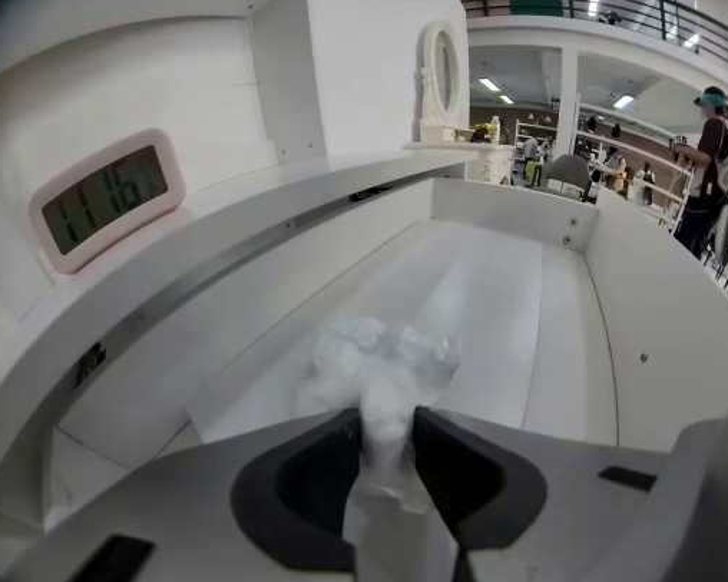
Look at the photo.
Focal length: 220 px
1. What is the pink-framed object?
It is a digital clock.
2. How far does the spot at (483, 168) sit from the crumpled white wad at (379, 370) (centimeters)?
115.6
3. Distance of the crumpled white wad at (379, 370) from the lens (centimeters)?
10.5
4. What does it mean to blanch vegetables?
Boil briefly, then cool in ice water
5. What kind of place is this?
A large indoor room with furniture
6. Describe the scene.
A black-tipped gripper holds a crumpled, translucent white bundle over an open white drawer. A pink-framed digital clock sits on the white surface to the left, with an oval mirror further back. People, shelves and a railed upper level are visible in the background of a large room.
7. farther from camera: the spot at (483, 168) than the spot at (371, 244)? (yes/no)
Yes
8. At what distance from the camera does the spot at (254, 423) appear (centimeters)?
11.6
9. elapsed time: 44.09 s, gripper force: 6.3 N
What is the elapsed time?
The elapsed time is 44.09 s.
